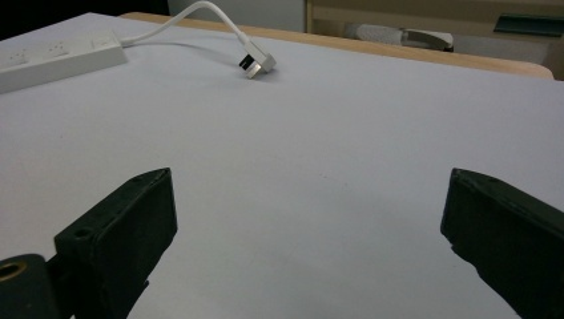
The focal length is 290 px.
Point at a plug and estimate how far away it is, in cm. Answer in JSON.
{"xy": [260, 63], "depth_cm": 32.3}
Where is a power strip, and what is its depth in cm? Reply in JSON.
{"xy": [33, 65], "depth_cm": 34.9}
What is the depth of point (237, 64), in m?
0.373
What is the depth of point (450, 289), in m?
0.150
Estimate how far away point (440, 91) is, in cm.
29.7
